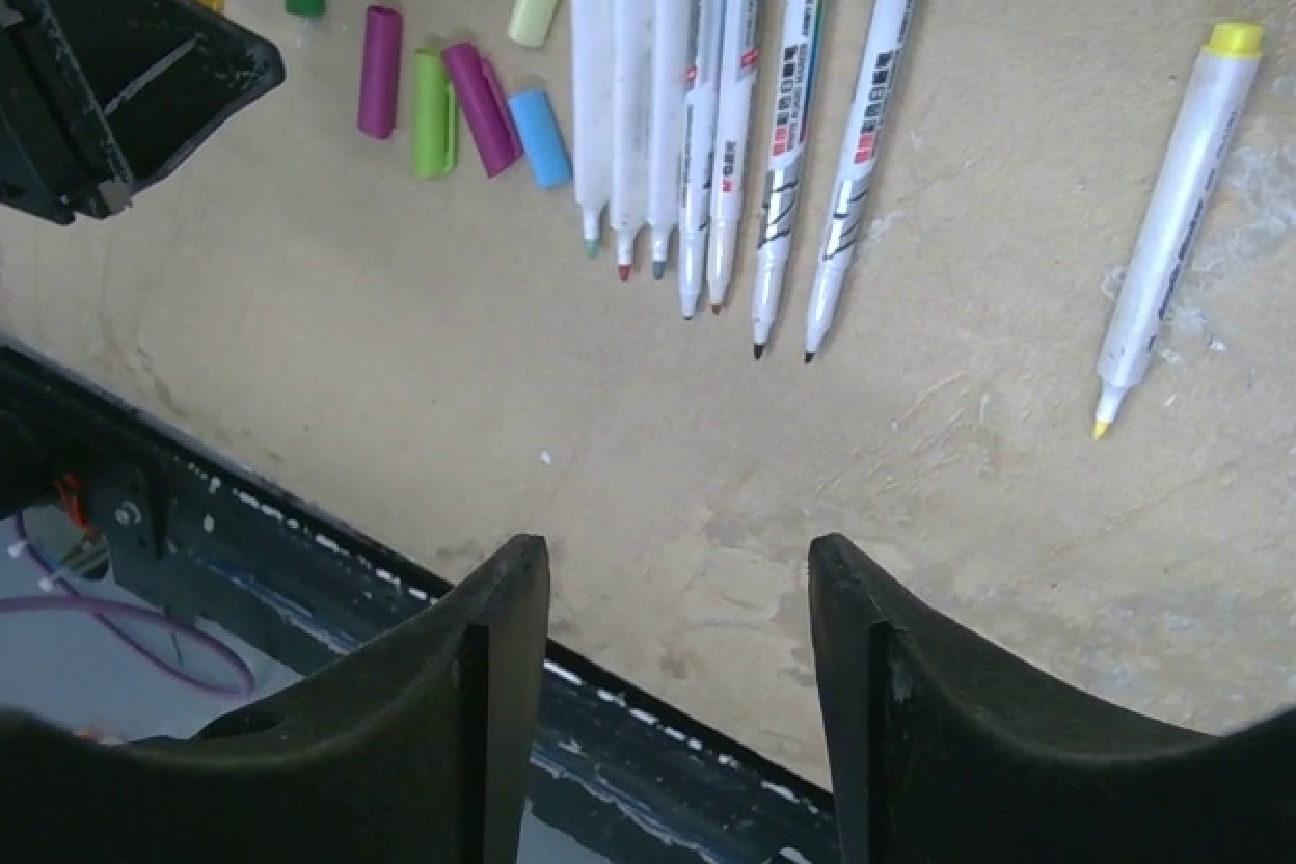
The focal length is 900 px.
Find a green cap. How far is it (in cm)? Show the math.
Pixel: (435, 98)
Opposite edges: (437, 50), (437, 175)
Size in pixels = 175 - 50 = 125 px
Physical size ≈ 4.0 cm
Depth = focal length · physical size / size in pixels = 900 · 4.0 / 125 = 28.8 cm
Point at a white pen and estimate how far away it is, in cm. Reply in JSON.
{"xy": [887, 25], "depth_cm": 23.2}
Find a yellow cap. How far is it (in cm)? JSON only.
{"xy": [1236, 38], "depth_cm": 20.2}
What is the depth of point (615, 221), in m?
0.289
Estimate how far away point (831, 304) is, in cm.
27.7
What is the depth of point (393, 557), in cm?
44.7
